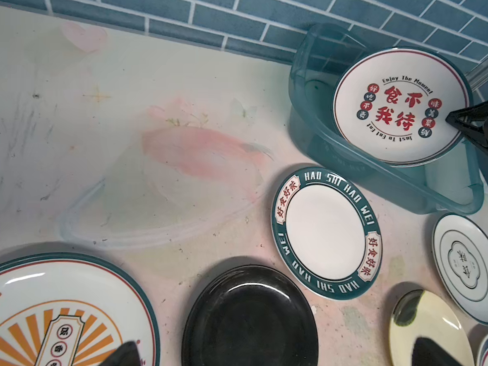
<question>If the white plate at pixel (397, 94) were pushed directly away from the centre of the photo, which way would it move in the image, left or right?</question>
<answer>Right</answer>
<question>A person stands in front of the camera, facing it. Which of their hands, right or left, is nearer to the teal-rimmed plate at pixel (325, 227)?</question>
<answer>Left</answer>
